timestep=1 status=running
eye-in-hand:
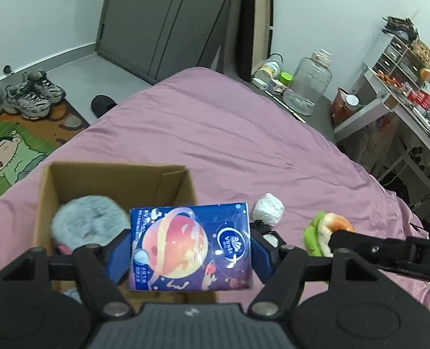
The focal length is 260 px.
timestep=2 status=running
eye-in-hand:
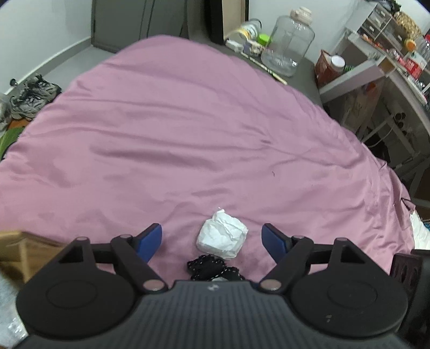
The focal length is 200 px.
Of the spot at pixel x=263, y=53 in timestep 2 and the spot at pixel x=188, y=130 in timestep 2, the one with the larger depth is the spot at pixel x=263, y=53 in timestep 2.
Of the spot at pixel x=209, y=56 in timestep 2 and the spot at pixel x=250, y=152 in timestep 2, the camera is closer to the spot at pixel x=250, y=152 in timestep 2.
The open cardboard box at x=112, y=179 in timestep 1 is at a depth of 10.1 inches.
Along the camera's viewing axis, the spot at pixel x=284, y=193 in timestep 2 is 10.3 inches out.
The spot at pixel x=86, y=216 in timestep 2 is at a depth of 7.0 inches.
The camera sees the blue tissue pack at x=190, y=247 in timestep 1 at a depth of 5.0 inches.
